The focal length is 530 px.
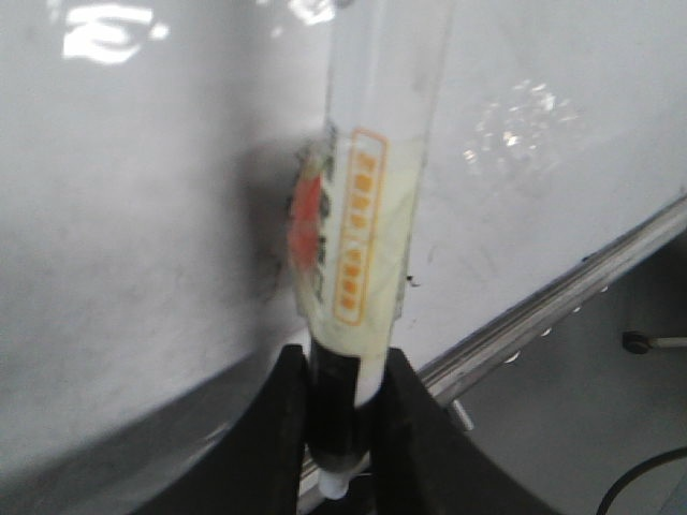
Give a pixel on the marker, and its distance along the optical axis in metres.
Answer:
[376,193], 0.076 metres

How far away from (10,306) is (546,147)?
157 mm

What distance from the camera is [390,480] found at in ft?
0.28

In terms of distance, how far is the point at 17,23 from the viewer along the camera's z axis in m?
0.08

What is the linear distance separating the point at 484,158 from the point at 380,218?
93 mm

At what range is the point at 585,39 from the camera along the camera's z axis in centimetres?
16.6

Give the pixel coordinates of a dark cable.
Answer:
(629,473)

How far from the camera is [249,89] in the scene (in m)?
0.11

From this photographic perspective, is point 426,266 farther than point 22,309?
Yes

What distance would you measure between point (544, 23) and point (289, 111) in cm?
8.5

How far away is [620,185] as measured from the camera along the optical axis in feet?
0.73

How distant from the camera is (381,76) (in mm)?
70

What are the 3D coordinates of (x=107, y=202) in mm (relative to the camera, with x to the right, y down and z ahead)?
(-44, -6, 100)

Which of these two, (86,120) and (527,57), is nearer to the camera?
(86,120)

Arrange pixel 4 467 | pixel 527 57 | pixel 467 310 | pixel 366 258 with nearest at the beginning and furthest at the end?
pixel 366 258, pixel 4 467, pixel 527 57, pixel 467 310

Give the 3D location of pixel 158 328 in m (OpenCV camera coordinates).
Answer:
(-0.041, 0.020, 0.117)

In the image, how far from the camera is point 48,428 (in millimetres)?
109

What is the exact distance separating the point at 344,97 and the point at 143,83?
0.04m

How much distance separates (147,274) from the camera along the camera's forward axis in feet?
0.36
